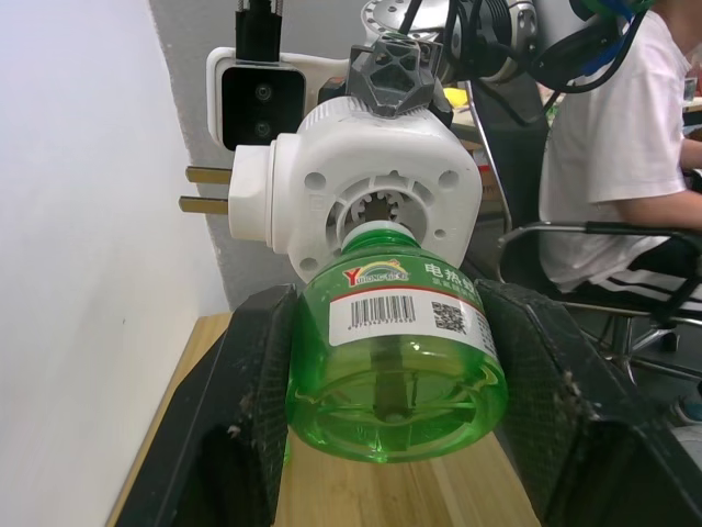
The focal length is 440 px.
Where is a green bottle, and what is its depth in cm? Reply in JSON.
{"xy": [437, 397], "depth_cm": 7.5}
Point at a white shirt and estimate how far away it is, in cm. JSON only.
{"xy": [615, 142], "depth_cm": 80.2}
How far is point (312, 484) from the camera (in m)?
0.327
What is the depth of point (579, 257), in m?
0.933
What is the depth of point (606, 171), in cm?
82.0
